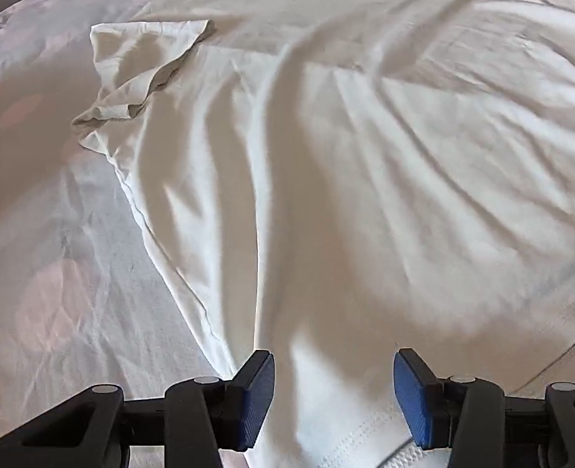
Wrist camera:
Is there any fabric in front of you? Yes, there is fabric in front of you.
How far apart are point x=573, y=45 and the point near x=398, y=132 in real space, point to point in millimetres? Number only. 210
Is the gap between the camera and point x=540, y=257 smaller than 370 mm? Yes
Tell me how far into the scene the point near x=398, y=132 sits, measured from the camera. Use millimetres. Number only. 316
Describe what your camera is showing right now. A wrinkled cream cloth item with a folded-over corner lies on a greyish sheet with faint pink spots, and dark gripper fingers show along the bottom edge.
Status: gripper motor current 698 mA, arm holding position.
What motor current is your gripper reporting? My gripper motor current is 698 mA.
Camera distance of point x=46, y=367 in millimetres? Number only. 270
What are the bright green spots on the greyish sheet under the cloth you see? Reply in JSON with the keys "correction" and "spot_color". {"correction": "The spots on the greyish sheet are faint pink, not bright green.", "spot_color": "pink"}
